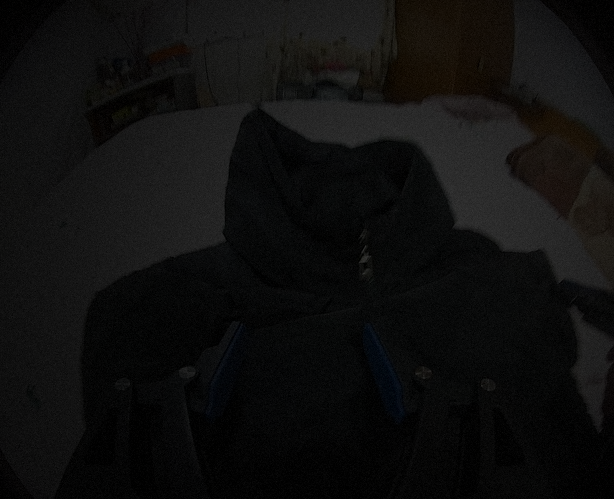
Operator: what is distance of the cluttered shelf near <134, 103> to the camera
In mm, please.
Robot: 974 millimetres
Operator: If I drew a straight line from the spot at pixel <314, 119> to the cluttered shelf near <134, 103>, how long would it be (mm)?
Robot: 1354 millimetres
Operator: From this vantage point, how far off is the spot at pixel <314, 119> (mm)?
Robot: 595 millimetres
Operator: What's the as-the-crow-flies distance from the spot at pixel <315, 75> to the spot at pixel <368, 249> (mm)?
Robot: 1540 millimetres
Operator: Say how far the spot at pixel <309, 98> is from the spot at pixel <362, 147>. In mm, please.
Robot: 1260 millimetres
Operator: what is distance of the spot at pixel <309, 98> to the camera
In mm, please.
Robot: 1222 millimetres
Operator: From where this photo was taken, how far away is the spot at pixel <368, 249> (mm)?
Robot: 210 millimetres
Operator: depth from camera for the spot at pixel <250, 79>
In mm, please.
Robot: 1290 millimetres
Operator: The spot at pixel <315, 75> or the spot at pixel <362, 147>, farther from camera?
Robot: the spot at pixel <315, 75>
